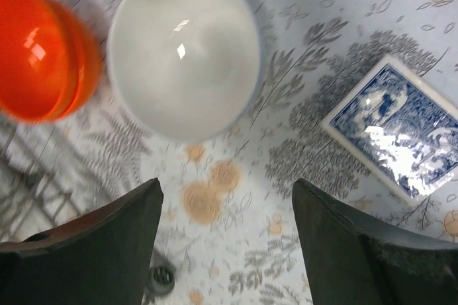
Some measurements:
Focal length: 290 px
<question>How much do the fingers need to go left or right to get in line with the orange-red bowl located at (25, 50)? Round it.</question>
<answer>Around 19 cm left.</answer>
<question>For alignment with the white bowl located at (184, 55), what lateral step should the arm take? Round it.</question>
<answer>4 cm left, approximately.</answer>
<question>27 cm forward along the gripper axis — would that still leave it short of the orange-red bowl located at (25, 50)?</question>
<answer>nope</answer>
<question>Please estimate how far the white bowl located at (184, 55) lies ahead of the gripper tips along its pointing axis. Round it.</question>
<answer>I'd say 15 cm.</answer>
